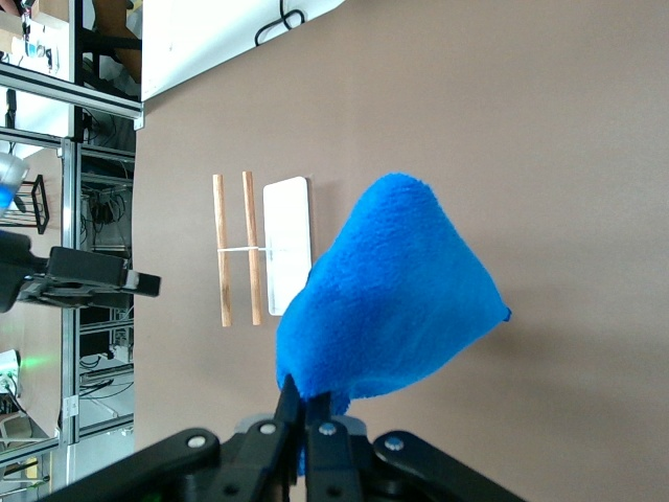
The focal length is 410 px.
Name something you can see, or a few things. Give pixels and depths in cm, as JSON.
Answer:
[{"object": "towel", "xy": [388, 298], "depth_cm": 13.7}]

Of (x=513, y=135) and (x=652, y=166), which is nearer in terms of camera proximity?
(x=652, y=166)

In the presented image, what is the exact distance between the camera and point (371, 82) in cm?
60.6

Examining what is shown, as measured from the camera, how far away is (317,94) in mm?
676

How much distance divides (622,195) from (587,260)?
2.93 inches

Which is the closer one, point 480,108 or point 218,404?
point 480,108

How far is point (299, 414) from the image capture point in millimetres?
132

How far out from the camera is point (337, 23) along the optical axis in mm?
650

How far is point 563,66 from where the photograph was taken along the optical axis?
0.44 m

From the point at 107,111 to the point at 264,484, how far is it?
1.17 m

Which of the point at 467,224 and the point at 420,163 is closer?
the point at 467,224

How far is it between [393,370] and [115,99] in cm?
113.6

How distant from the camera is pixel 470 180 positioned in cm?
51.1

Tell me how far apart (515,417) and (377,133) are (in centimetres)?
42.0

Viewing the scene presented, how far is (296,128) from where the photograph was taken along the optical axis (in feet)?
2.32

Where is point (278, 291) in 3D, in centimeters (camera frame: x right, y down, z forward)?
(-10.2, 6.7, 70.8)

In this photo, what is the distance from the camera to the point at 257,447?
0.11m

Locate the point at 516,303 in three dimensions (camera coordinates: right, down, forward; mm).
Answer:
(212, 60, 476)
